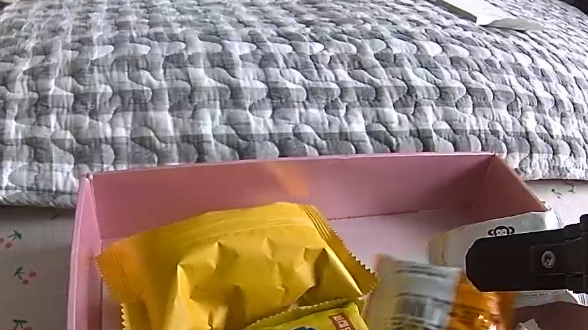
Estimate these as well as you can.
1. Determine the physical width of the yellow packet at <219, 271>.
51mm
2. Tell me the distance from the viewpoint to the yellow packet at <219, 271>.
204mm
